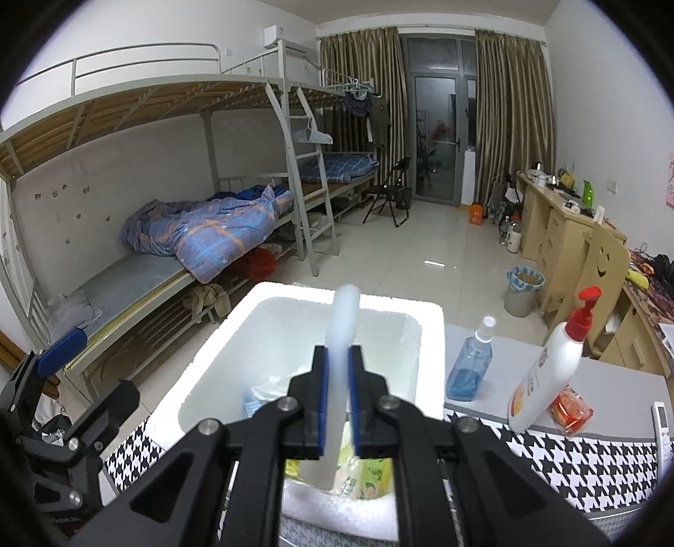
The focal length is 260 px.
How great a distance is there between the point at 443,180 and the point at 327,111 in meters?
2.03

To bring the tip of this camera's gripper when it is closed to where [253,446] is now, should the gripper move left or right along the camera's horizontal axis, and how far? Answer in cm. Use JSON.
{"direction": "left", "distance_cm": 2.4}

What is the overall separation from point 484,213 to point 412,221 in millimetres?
1113

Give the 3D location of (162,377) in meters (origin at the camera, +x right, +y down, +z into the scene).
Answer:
(-1.001, 0.521, 1.162)

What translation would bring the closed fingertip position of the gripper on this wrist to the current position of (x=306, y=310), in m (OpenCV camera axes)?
(-0.028, -0.015, 0.095)

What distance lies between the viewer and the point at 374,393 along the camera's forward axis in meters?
0.09

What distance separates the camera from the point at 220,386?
0.551ft

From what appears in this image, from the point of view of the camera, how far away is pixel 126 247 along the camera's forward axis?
152.1cm

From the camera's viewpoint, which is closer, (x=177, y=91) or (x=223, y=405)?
(x=223, y=405)

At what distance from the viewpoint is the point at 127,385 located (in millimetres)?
88

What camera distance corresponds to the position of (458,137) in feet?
9.36

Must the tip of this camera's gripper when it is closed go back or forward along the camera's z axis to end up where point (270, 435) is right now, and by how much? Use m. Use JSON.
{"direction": "back", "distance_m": 0.066}

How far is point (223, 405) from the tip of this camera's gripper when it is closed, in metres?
0.11

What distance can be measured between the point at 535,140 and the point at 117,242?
15.101 feet

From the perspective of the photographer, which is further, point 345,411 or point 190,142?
point 190,142

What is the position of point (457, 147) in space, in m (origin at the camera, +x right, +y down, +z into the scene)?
(1.673, -1.936, 2.926)

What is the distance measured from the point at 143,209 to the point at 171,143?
65.8 centimetres

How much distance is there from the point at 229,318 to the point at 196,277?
1.18 metres

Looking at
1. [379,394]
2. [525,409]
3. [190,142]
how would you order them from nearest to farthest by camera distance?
1. [379,394]
2. [525,409]
3. [190,142]

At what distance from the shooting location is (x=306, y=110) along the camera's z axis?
5.372 ft

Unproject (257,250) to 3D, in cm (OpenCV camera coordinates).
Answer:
(-58.5, -25.8, 181.5)

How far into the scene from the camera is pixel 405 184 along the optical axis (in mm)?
3381

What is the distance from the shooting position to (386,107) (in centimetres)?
283.7

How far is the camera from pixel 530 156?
7.661 ft

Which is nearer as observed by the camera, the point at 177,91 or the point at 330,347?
the point at 330,347

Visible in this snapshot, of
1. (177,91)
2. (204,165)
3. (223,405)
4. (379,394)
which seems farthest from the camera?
(204,165)

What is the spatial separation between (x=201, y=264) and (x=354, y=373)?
126.3cm
